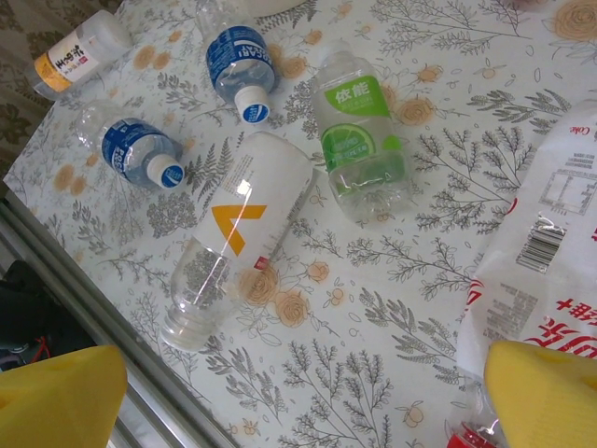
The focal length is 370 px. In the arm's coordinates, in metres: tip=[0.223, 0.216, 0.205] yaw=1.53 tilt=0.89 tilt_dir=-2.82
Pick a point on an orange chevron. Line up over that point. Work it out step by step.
Orange chevron: pixel (233, 233)
Where the gripper would land: (413, 364)
Error right in the image ≈ -0.112 m
Error up in the image ≈ 0.096 m
Image right, in the arm's axes = (cos(yaw), sin(yaw)) = (cos(1.53), sin(1.53)) = (0.041, 0.999)
Image up, in the arm's axes = (-sin(yaw), cos(yaw)) = (-0.999, 0.041)
Move = error right × image right + error up × image up = -0.112 × (0.041, 0.999) + 0.096 × (-0.999, 0.041) = (-0.100, -0.108) m
Goal = tip + move = (0.223, 0.216) + (-0.100, -0.108) = (0.123, 0.108) m
Length of the move = √((-0.100)² + (-0.108)²) = 0.147 m
Lined up already (within 0.02 m)? 0.147 ≥ 0.02, so no
